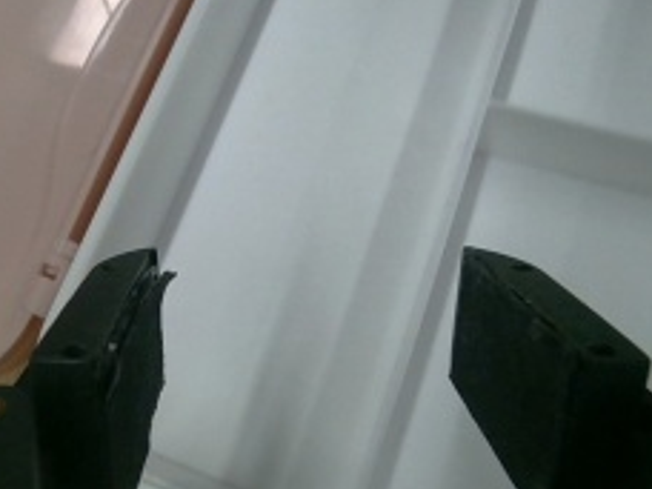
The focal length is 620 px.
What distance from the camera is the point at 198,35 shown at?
16.3cm

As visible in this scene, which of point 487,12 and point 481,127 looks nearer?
point 481,127

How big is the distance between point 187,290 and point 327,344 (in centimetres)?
4.0

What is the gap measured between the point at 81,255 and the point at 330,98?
83 millimetres

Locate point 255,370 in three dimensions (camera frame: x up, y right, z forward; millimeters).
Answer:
(-32, -18, 155)

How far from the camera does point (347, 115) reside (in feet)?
0.581

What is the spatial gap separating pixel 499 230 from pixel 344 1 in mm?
83

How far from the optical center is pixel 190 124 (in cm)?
16.8

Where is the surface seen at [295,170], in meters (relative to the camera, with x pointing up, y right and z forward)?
(0.020, -0.009, 0.172)

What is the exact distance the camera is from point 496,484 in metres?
0.146

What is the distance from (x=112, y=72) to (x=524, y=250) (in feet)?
0.454

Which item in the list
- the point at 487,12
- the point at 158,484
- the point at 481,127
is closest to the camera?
the point at 158,484

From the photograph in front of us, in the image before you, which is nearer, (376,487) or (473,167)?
(376,487)

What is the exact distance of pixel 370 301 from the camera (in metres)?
0.160

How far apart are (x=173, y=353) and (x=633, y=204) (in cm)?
12.2

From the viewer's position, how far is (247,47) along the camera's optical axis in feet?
0.601

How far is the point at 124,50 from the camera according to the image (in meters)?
0.202

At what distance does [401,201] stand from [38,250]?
107 mm

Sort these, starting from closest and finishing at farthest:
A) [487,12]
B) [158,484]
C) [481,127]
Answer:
[158,484]
[481,127]
[487,12]

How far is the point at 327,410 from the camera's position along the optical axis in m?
0.151

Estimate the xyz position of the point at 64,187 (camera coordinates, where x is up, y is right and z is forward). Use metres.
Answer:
(0.018, -0.082, 0.185)

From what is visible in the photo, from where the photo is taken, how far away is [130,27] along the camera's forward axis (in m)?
0.205

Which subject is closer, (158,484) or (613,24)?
(158,484)
